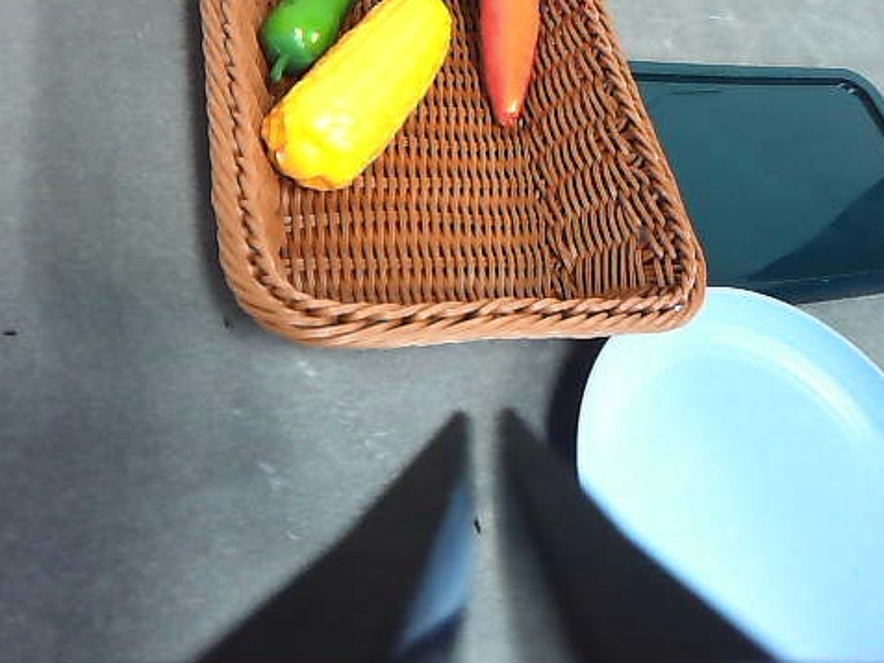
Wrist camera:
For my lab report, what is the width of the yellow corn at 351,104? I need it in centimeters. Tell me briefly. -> 4.2 centimeters, roughly.
